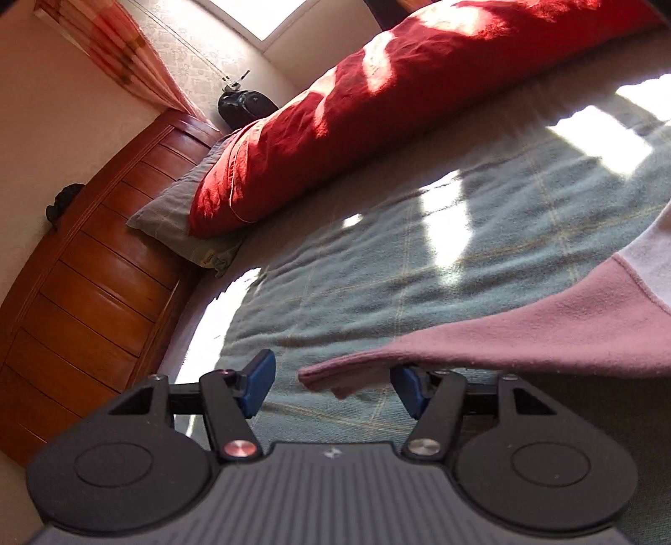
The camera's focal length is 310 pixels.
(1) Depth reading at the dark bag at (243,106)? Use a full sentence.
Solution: Relative to the camera, the dark bag at (243,106) sits at a depth of 1335 mm.
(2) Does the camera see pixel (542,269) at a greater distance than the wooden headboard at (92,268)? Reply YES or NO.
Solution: NO
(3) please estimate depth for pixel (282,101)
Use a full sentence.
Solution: From the viewpoint of this photo, pixel (282,101) is 1787 mm away.
